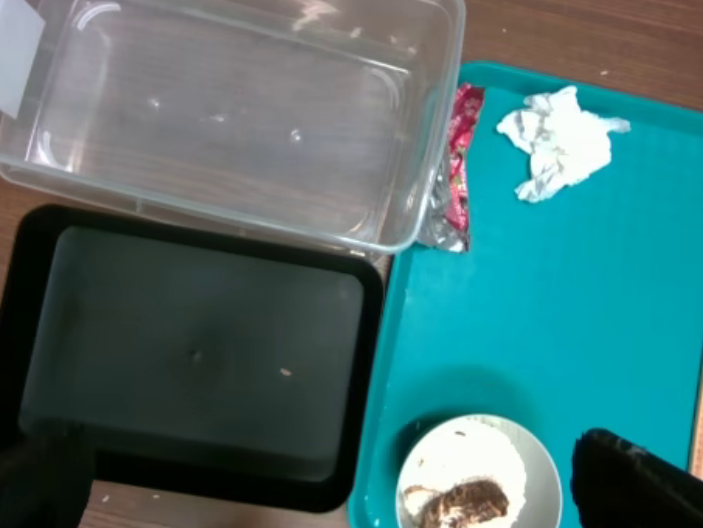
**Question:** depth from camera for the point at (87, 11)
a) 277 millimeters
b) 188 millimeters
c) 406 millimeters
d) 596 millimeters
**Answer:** c) 406 millimeters

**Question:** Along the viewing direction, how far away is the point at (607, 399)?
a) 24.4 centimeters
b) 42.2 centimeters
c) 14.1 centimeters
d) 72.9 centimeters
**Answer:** b) 42.2 centimeters

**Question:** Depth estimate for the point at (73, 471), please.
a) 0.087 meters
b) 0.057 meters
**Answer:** a) 0.087 meters

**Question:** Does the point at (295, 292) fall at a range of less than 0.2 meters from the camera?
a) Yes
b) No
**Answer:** b) No

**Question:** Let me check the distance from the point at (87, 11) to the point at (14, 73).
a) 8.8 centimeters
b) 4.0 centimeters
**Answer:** a) 8.8 centimeters

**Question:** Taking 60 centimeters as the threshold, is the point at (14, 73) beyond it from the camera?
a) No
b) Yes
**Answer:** a) No

